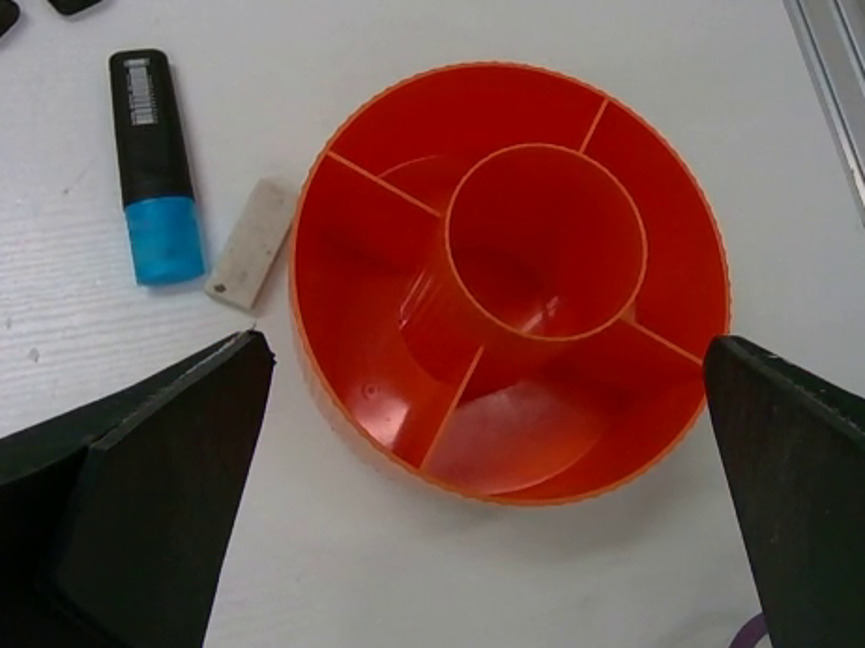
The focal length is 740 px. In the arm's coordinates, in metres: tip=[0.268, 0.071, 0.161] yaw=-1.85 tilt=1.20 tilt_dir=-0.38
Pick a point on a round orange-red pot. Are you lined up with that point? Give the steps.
Round orange-red pot: at (367, 401)
Spot straight below the gripper: (390, 425)
Gap right in the image ≈ -0.010 m
Gap up in the image ≈ 0.009 m
Image right, in the arm's axes = (cos(yaw), sin(yaw)) = (cos(-1.85), sin(-1.85)) = (-0.276, -0.961)
Image up, in the arm's axes = (-sin(yaw), cos(yaw)) = (0.961, -0.276)
Move = gap right × image right + gap up × image up = -0.010 × (-0.276, -0.961) + 0.009 × (0.961, -0.276) = (0.011, 0.007) m
New position = tip + move = (0.268, 0.071) + (0.011, 0.007) = (0.279, 0.078) m
Length of the move = √(0.011² + 0.007²) = 0.013 m
Lined up (within 0.02 m)? 0.013 < 0.02, so yes
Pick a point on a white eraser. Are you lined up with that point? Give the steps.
White eraser: at (249, 242)
Spot straight below the gripper: (390, 425)
Gap right in the image ≈ -0.061 m
Gap up in the image ≈ 0.071 m
Image right, in the arm's axes = (cos(yaw), sin(yaw)) = (cos(-1.85), sin(-1.85)) = (-0.276, -0.961)
Image up, in the arm's axes = (-sin(yaw), cos(yaw)) = (0.961, -0.276)
Move = gap right × image right + gap up × image up = -0.061 × (-0.276, -0.961) + 0.071 × (0.961, -0.276) = (0.085, 0.039) m
New position = tip + move = (0.268, 0.071) + (0.085, 0.039) = (0.353, 0.110) m
Length of the move = √(0.085² + 0.039²) = 0.094 m
Lined up (within 0.02 m)? 0.094 ≥ 0.02, so no
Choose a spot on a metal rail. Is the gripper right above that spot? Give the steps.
Metal rail: at (845, 103)
Spot straight below the gripper: (390, 425)
Gap right in the image ≈ 0.268 m
Gap up in the image ≈ 0.195 m
Image right, in the arm's axes = (cos(yaw), sin(yaw)) = (cos(-1.85), sin(-1.85)) = (-0.276, -0.961)
Image up, in the arm's axes = (-sin(yaw), cos(yaw)) = (0.961, -0.276)
Move = gap right × image right + gap up × image up = 0.268 × (-0.276, -0.961) + 0.195 × (0.961, -0.276) = (0.113, -0.311) m
New position = tip + move = (0.268, 0.071) + (0.113, -0.311) = (0.381, -0.240) m
Length of the move = √(0.113² + (-0.311)²) = 0.331 m
Lined up (within 0.02 m)? 0.331 ≥ 0.02, so no
